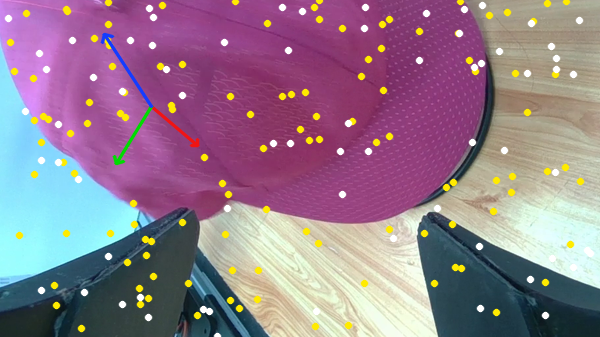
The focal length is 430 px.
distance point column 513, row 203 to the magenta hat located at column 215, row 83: 181 millimetres.
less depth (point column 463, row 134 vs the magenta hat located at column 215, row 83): The magenta hat located at column 215, row 83.
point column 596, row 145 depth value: 213 millimetres.
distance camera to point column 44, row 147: 719 millimetres.
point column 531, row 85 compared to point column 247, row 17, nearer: Point column 247, row 17.
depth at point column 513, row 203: 243 millimetres.
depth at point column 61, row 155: 738 millimetres.
